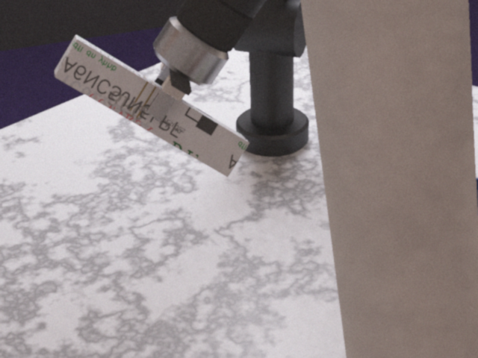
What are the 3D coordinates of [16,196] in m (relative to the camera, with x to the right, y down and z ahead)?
(-0.309, 0.024, 1.155)

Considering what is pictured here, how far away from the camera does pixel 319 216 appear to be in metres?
1.087

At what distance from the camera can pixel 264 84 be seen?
3.885 ft

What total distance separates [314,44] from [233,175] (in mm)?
843

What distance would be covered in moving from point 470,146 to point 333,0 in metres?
0.089

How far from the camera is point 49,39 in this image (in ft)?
13.356

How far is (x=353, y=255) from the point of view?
1.225 ft

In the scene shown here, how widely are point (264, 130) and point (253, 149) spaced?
0.032 m

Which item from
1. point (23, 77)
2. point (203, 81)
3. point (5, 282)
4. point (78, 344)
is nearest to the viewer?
point (203, 81)

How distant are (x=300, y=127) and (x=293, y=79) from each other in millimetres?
72

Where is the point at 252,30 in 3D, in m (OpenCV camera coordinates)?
(0.018, -0.202, 1.137)

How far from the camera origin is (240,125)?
123.4 cm

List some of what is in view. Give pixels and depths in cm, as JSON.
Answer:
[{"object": "box", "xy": [138, 98], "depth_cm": 80.4}]

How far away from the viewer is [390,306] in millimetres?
373

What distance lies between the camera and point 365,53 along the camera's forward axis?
32.4 centimetres

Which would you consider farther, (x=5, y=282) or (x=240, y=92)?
(x=240, y=92)

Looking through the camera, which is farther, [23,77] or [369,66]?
[23,77]

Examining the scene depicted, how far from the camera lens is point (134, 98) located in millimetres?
803
